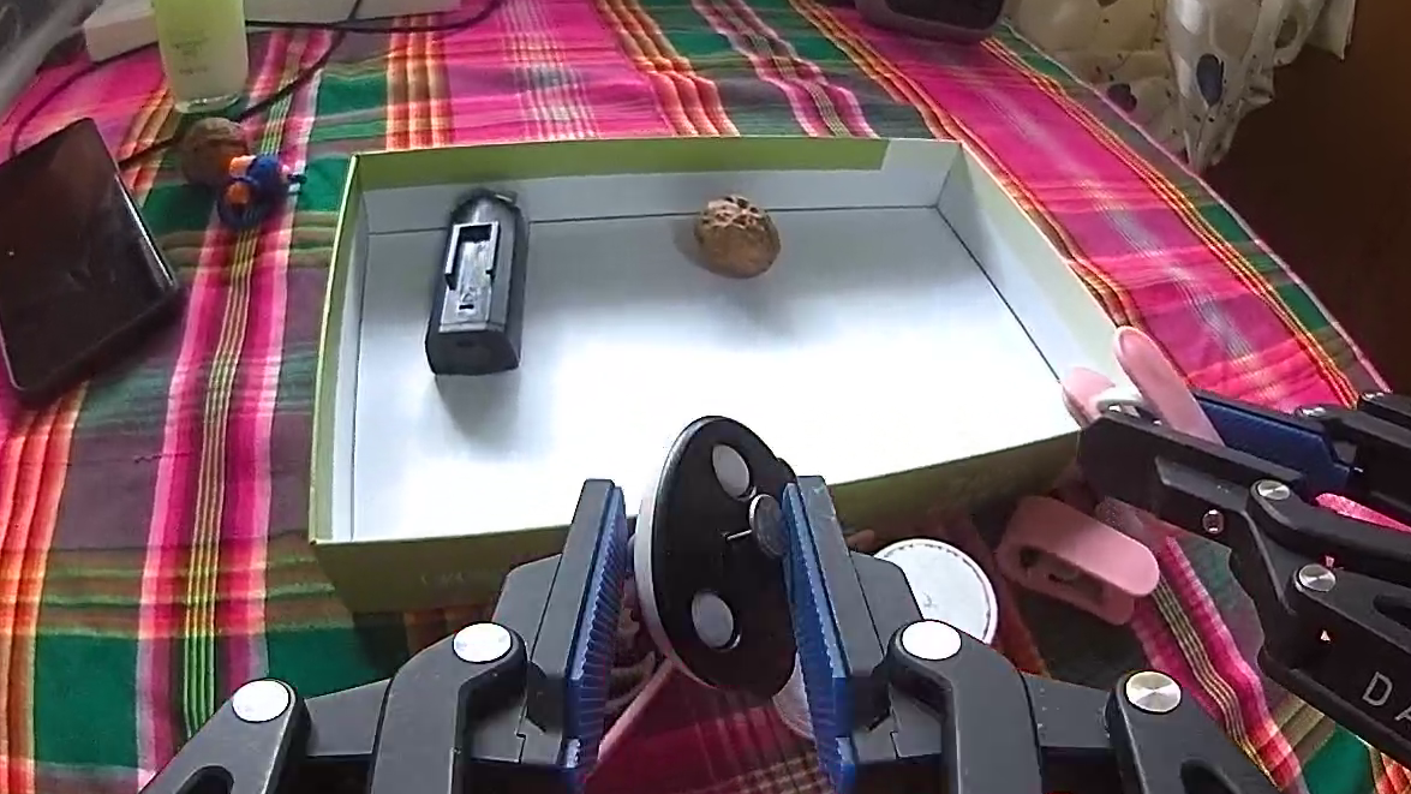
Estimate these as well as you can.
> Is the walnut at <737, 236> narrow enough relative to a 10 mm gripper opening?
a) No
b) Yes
a
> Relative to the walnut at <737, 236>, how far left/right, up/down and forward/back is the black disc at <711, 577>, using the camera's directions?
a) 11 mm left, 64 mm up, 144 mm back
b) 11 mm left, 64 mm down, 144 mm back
b
